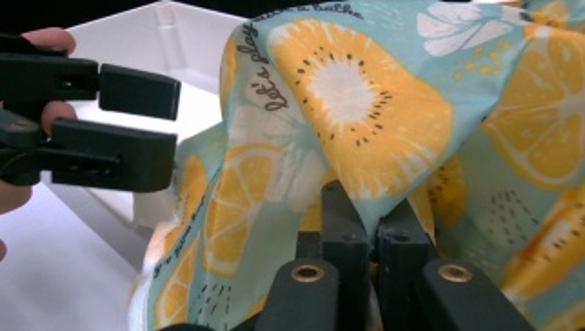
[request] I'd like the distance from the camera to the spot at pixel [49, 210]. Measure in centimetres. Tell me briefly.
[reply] I'd say 31.8 cm.
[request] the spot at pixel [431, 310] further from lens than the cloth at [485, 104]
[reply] No
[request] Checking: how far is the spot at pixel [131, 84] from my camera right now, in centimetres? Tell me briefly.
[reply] The spot at pixel [131, 84] sits about 21.1 cm away.
